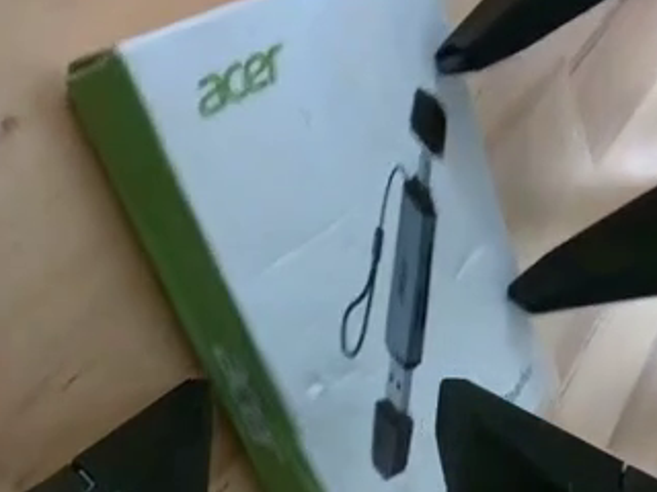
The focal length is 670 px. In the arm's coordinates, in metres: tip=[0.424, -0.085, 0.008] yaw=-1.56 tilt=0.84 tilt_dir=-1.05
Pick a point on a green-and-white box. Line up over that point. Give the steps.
Green-and-white box: at (243, 107)
Where the gripper would land: (319, 411)
Offset right in the picture: about -0.017 m
Offset up in the picture: about 0.048 m
Picture right, in the arm's axes = (cos(yaw), sin(yaw)) = (cos(-1.56), sin(-1.56)) = (0.011, -1.000)
Picture up, in the arm's axes = (-sin(yaw), cos(yaw)) = (1.000, 0.011)
Move = offset right * picture right + offset up * picture up = -0.017 * (0.011, -1.000) + 0.048 * (1.000, 0.011) = (0.048, 0.018) m
Target = tip + move = (0.424, -0.085) + (0.048, 0.018) = (0.472, -0.067) m
Length of the move = sqrt(0.048^2 + 0.018^2) = 0.051 m
Already lined up (within 0.02 m)? 0.051 >= 0.02, so no
